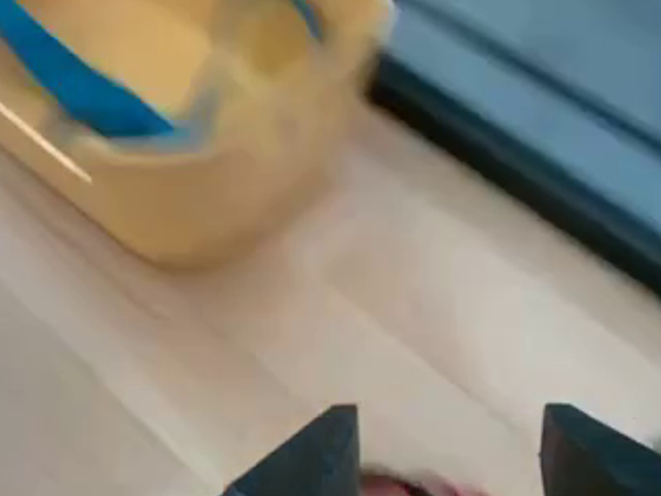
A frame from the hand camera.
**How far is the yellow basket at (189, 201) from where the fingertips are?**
Roughly 166 mm.

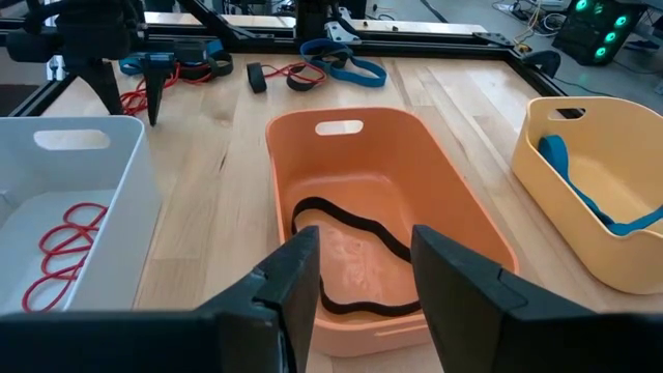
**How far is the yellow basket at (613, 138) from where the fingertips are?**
Roughly 422 mm.

